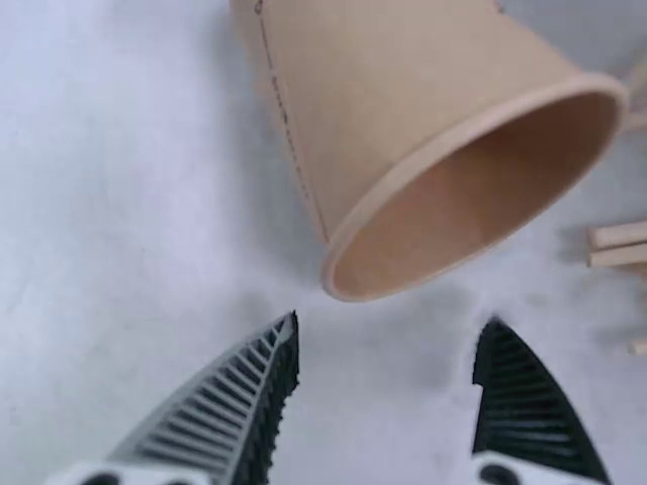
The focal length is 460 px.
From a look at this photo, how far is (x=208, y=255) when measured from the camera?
16.1 cm

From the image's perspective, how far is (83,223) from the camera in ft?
0.550

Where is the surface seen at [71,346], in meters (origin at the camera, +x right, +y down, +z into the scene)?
(-0.087, 0.039, 0.166)

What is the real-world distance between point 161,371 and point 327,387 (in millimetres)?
58

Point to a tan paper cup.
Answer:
[424, 152]

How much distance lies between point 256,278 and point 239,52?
8.2 centimetres

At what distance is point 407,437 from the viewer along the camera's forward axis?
0.148m

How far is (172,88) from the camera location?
16.5cm

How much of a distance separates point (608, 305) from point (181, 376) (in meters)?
0.142

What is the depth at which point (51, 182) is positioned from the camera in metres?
0.170

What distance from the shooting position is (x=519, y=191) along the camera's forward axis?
0.430ft

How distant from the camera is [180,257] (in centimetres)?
16.3

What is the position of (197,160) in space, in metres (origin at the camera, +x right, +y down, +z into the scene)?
(-0.041, -0.027, 0.164)

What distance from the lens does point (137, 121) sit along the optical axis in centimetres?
16.6

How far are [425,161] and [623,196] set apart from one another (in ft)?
0.347
